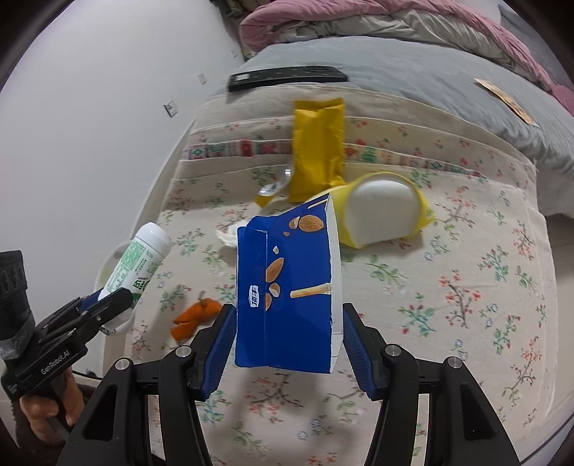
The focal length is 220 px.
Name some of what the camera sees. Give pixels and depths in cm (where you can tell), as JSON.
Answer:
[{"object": "orange peel", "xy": [196, 312], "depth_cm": 22.2}, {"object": "yellow paper cup", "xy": [384, 212], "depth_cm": 18.0}, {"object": "flattened blue almond-snack box", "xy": [287, 286], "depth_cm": 12.3}, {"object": "crumpled tissue", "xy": [225, 237]}, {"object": "black remote", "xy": [287, 77], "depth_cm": 21.6}, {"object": "floral cloth", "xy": [466, 286], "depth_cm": 17.5}]

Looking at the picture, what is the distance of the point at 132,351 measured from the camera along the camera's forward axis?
0.233m

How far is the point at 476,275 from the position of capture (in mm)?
175

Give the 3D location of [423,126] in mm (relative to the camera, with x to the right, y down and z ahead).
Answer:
(163, -152, 199)

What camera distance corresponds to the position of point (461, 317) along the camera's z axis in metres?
0.164

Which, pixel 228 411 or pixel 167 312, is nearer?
pixel 228 411

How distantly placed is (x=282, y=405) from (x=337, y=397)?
2.02 inches

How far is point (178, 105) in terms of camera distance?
93.7 cm

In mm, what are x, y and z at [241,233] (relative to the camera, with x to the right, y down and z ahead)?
(-30, -12, 139)

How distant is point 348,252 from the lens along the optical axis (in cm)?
22.7

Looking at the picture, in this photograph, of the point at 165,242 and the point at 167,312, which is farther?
the point at 167,312

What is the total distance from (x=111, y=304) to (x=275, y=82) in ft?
0.983

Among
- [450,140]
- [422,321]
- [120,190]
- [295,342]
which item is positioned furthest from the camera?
[120,190]

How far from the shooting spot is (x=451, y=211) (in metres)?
0.214

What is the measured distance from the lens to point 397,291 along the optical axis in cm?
19.6

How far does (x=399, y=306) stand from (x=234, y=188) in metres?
0.245

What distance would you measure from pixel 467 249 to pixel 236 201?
0.987 ft

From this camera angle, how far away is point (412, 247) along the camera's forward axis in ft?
0.692
